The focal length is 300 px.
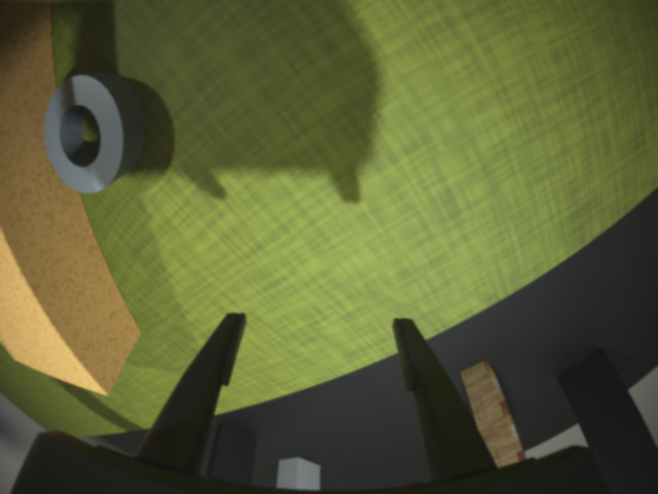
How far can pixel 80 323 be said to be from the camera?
0.133 m

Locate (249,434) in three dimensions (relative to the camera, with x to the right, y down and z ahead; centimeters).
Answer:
(-59.9, 141.0, 187.6)

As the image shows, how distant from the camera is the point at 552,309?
118.2cm

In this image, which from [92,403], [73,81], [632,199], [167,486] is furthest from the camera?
[92,403]

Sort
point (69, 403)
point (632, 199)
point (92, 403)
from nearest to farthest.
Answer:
1. point (632, 199)
2. point (92, 403)
3. point (69, 403)

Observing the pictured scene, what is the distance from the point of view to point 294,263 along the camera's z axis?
0.161m

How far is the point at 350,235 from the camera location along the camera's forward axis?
15.2 centimetres

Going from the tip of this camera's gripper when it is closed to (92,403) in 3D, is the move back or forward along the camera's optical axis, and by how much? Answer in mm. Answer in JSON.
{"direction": "forward", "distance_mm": 197}

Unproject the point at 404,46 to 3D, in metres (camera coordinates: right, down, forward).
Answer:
(0.032, -0.084, 0.103)

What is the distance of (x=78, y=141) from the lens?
11.5 cm

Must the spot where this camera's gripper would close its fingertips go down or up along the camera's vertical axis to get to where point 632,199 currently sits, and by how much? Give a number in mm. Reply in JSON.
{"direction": "up", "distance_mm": 62}

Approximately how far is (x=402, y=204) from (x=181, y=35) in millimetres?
133

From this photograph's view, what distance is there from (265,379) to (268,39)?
230 mm

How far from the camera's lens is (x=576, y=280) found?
1088mm

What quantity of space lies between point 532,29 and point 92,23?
218mm

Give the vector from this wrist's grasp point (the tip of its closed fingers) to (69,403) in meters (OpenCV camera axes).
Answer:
(-0.457, 0.251, 0.223)

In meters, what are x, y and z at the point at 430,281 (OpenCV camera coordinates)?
(0.060, 0.020, 0.167)

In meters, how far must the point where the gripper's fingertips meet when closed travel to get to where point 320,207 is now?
0.058

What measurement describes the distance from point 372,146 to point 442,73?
47 millimetres

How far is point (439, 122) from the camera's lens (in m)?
0.120

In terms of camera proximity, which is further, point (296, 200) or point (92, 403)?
point (92, 403)

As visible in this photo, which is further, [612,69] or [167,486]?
[612,69]

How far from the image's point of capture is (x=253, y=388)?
23.1 cm

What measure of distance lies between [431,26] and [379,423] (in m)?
2.078

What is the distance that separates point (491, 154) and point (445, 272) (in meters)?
0.072

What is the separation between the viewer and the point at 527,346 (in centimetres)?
132.8
